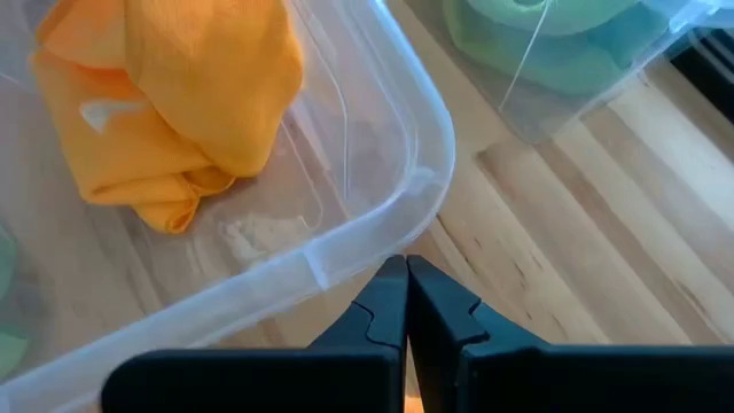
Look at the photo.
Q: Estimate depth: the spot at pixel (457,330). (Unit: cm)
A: Its depth is about 6.4 cm.
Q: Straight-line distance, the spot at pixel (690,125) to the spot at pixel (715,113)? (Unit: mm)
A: They're about 24 mm apart.
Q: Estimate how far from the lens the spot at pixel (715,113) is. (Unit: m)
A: Around 0.282 m.
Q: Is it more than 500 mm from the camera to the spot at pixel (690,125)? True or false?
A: false
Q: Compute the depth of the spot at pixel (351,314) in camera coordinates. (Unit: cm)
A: Approximately 7.0 cm.
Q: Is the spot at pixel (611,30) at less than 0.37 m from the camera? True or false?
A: true
